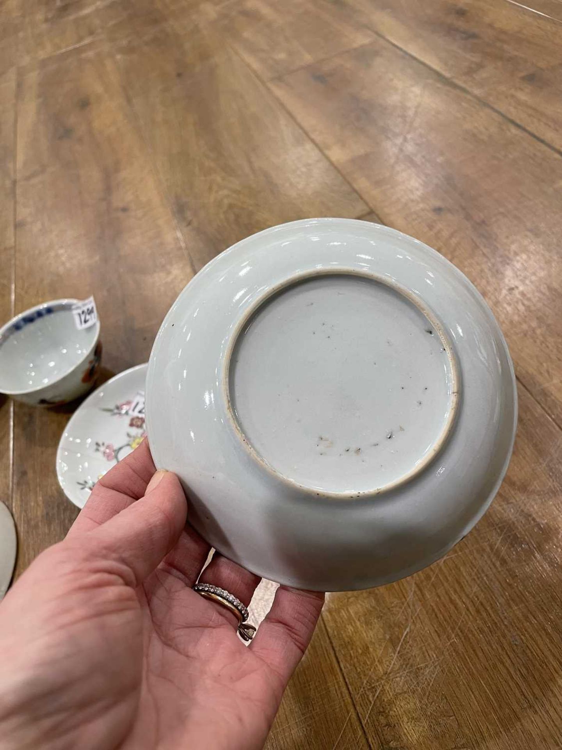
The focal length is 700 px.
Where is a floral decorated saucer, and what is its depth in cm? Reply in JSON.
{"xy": [102, 433], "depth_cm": 42.6}
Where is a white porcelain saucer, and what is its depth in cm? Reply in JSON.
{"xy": [332, 402], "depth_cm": 25.9}
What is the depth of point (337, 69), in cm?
58.2
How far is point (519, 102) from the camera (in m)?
0.490
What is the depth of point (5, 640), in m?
0.241
